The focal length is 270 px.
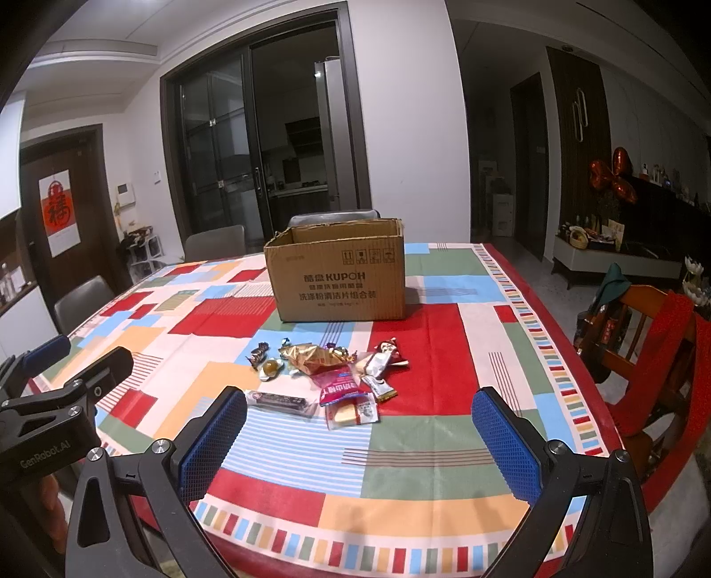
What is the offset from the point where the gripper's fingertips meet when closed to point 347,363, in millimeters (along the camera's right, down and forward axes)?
(-18, 44, 252)

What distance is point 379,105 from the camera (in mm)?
1253

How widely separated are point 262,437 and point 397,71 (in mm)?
1743

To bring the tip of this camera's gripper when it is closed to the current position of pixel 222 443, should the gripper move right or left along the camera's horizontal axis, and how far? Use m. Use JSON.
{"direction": "left", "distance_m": 0.050}

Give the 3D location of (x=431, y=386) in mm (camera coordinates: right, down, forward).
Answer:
(93, 103, 336)

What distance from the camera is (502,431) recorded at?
78 millimetres

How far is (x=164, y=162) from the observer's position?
1549mm

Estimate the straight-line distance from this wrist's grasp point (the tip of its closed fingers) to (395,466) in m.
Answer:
0.173

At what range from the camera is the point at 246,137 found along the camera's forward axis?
5.029ft

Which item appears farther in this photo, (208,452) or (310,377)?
(310,377)

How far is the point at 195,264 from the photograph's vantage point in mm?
1025

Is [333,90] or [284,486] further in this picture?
[333,90]

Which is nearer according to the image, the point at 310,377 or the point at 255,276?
the point at 310,377

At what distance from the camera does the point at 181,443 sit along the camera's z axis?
0.210ft

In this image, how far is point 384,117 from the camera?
4.232 ft

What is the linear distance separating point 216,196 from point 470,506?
2253 millimetres

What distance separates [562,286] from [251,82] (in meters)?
2.997

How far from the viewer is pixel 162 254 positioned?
1944 mm

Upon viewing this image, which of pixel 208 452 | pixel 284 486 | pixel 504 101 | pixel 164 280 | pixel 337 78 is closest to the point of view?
pixel 208 452

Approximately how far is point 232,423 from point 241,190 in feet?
6.717

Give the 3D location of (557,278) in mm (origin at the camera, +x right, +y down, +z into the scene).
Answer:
(1891, -267, 2122)

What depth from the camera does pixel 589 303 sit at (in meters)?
1.679

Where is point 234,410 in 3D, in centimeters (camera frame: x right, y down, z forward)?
(-4.8, 4.0, 9.4)

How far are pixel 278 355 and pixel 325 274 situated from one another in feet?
0.500

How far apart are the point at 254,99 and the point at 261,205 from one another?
79.4 centimetres

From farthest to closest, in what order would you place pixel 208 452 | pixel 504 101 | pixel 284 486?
1. pixel 504 101
2. pixel 284 486
3. pixel 208 452

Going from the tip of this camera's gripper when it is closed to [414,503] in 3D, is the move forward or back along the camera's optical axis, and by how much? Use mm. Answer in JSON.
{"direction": "forward", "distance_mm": 74}
